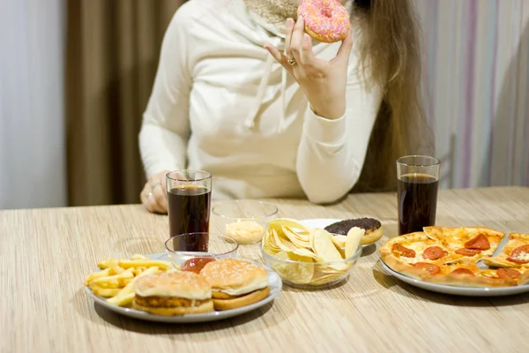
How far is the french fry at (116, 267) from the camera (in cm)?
116.5
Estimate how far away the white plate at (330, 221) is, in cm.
148.8
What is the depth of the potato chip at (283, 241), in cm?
125.1
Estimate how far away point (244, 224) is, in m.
1.547
